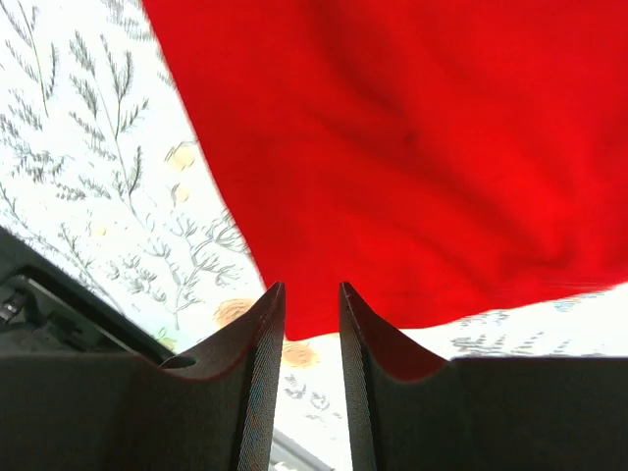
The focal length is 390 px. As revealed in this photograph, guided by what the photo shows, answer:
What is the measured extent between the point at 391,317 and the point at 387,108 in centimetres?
11.5

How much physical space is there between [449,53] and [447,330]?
147 millimetres

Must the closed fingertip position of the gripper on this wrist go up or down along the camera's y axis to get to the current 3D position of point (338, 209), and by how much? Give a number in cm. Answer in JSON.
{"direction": "up", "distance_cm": 3.3}

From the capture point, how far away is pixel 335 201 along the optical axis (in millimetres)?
177

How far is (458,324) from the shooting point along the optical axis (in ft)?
0.709

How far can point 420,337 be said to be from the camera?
0.225m

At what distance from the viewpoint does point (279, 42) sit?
5.53 inches

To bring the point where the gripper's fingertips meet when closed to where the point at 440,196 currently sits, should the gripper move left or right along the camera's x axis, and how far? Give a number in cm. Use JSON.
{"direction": "right", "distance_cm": 5.7}

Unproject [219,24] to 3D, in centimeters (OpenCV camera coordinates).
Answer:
(-3.4, -7.8, 13.9)

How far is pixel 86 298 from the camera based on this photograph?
9.27 inches

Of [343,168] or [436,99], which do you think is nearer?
[436,99]

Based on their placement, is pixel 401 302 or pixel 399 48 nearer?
pixel 399 48

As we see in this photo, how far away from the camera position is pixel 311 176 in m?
0.171

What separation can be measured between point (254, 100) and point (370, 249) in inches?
3.44

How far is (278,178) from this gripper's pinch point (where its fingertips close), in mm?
54

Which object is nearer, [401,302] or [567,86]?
[567,86]

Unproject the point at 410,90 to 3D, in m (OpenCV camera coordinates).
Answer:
(0.037, -0.057, 0.146)

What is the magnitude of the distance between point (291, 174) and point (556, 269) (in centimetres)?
13.5

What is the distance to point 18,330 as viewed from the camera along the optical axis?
254mm

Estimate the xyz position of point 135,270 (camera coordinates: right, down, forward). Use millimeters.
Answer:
(-100, 17, 216)

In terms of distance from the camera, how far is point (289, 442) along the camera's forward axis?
315 millimetres

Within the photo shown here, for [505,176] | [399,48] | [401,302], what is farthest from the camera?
[401,302]

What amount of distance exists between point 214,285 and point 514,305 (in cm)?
16.3

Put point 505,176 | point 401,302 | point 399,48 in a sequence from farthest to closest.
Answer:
point 401,302, point 505,176, point 399,48

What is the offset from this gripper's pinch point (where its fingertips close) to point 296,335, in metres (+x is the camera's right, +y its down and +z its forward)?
(-0.009, 0.037, 0.077)

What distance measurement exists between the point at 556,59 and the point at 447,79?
0.037 m

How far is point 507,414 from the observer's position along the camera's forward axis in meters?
0.031
